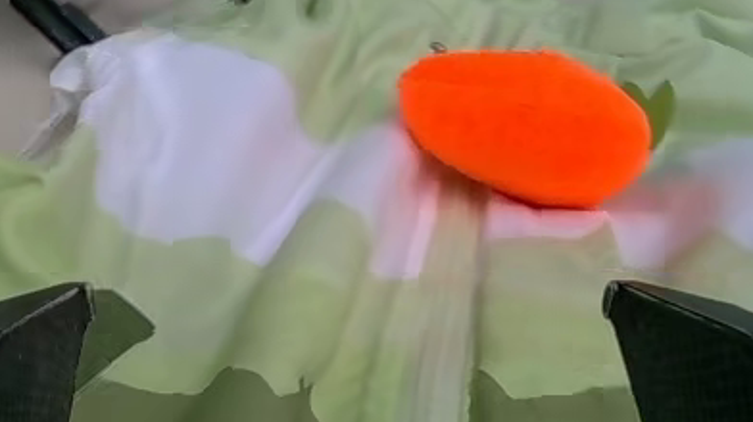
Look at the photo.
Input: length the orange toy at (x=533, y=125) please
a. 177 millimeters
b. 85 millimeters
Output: b
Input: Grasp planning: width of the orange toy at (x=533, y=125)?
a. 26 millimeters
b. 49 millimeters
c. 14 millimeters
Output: b
